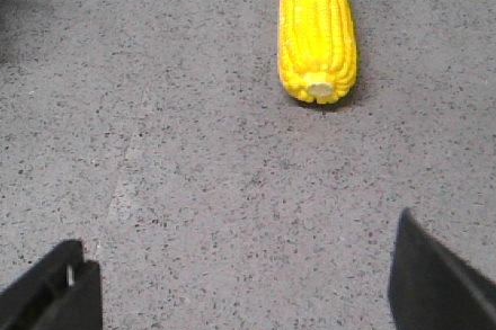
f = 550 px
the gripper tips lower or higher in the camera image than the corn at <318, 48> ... lower
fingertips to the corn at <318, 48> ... 24.9cm
